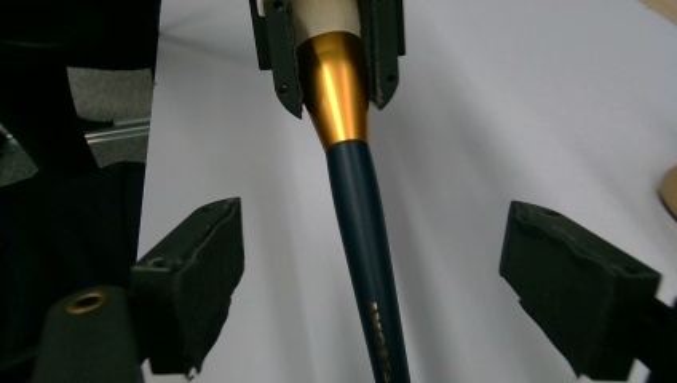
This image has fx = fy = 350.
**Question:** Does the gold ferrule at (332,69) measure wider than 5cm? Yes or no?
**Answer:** no

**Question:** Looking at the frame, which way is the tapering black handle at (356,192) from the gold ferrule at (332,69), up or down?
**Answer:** down

